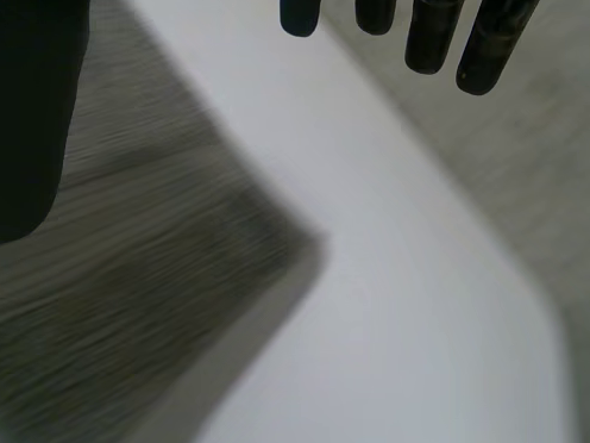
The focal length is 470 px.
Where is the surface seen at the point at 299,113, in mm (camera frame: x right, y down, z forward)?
(4, -97, 419)

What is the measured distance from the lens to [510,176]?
23.57 inches

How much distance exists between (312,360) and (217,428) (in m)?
0.075

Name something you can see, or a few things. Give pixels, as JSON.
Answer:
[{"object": "towel", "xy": [110, 275]}]

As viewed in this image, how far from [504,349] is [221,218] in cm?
33.8

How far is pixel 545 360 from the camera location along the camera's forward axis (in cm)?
52.8

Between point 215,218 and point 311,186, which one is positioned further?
point 311,186

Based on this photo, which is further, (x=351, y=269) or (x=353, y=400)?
(x=351, y=269)

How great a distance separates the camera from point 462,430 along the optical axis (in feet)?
1.078

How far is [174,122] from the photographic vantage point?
0.932ft

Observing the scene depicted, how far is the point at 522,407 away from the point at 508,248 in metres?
0.265

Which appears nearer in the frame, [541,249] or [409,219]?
[409,219]

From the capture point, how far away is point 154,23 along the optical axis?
1.090 feet

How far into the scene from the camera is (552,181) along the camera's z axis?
1.905 feet

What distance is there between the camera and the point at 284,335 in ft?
0.826

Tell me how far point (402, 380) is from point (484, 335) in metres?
0.174

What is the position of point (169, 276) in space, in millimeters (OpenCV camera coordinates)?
(-58, 26, 218)

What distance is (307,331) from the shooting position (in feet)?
0.873
